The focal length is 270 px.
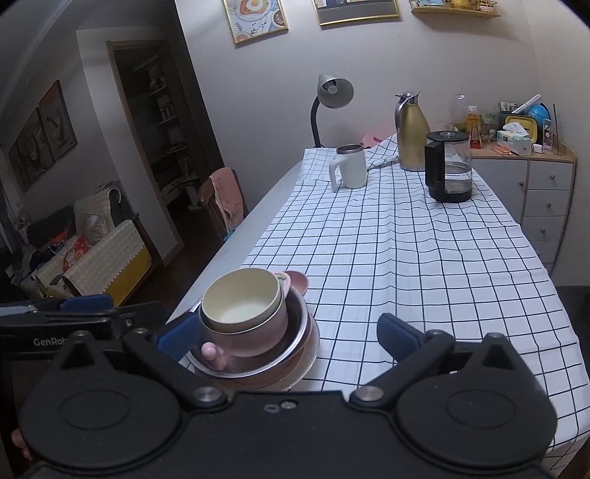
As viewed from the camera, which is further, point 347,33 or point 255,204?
point 255,204

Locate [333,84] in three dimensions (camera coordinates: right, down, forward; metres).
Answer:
(0.169, -0.642, 0.917)

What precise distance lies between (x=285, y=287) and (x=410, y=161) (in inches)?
30.38

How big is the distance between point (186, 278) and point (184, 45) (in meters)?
2.422

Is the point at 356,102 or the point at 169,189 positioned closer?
the point at 356,102

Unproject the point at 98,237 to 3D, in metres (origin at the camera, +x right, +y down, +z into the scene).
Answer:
(-1.514, -0.098, 1.786)

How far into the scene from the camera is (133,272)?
6.172 feet

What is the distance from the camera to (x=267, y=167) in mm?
1521

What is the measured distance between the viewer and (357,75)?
1.099m

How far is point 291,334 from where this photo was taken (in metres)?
0.366

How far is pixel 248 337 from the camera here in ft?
1.087

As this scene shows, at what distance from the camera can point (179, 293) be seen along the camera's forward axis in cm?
194.0

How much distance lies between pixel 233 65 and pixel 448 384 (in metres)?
1.582

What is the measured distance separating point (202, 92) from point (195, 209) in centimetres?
230.9

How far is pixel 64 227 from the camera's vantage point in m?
2.212

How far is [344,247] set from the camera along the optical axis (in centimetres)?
61.9

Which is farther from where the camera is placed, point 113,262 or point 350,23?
point 113,262
